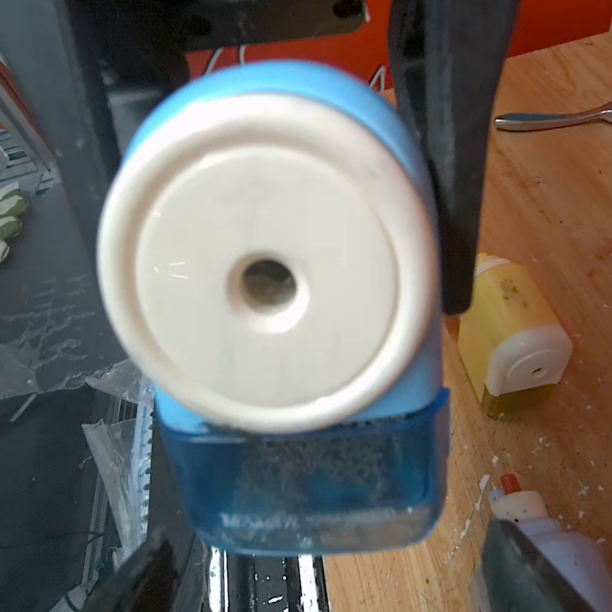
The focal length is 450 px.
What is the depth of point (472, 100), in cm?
7.1
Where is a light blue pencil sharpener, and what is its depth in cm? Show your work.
Position in the image: (269, 249)
Edges: (110, 320), (439, 299)
Size in the image = √((439 − 110)² + (320 − 299)²) = 330 px
Actual size ≈ 4.6 cm
Distance from the camera = focal length × actual size ÷ size in the image = 450 × 4.6 ÷ 330 = 6.3 cm
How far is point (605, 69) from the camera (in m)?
0.544
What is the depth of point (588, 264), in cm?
38.4
